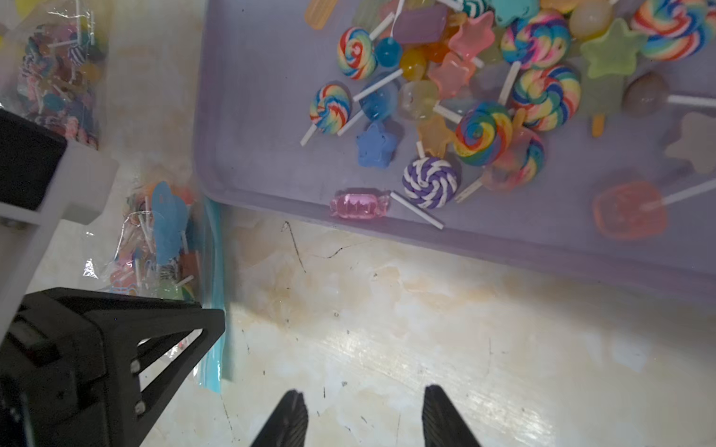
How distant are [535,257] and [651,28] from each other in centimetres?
9.7

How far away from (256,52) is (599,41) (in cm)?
20.4

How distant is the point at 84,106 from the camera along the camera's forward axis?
1.062 feet

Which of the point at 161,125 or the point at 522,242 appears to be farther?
the point at 161,125

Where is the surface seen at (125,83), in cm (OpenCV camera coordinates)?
(-21.9, -12.3, 30.6)

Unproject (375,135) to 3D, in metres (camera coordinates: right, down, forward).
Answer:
(0.009, -0.045, 0.177)

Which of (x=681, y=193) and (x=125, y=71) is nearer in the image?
(x=681, y=193)

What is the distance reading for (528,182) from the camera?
0.152m

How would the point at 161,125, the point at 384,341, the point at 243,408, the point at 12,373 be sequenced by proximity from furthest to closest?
the point at 161,125
the point at 243,408
the point at 384,341
the point at 12,373

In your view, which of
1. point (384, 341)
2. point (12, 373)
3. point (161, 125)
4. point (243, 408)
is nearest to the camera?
point (12, 373)

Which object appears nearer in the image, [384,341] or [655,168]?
[655,168]

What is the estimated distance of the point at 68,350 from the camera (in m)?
0.131

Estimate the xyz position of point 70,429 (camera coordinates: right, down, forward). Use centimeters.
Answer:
(-11.4, 7.7, 12.7)

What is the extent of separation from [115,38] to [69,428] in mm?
330

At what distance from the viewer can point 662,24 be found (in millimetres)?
126

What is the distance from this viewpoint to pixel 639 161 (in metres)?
0.133

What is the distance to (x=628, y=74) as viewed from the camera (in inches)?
5.17

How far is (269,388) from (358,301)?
96mm

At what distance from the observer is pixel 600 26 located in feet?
0.436

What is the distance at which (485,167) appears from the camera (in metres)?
0.158

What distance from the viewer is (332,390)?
0.665ft

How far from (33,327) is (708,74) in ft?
0.976

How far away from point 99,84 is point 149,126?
0.317 feet
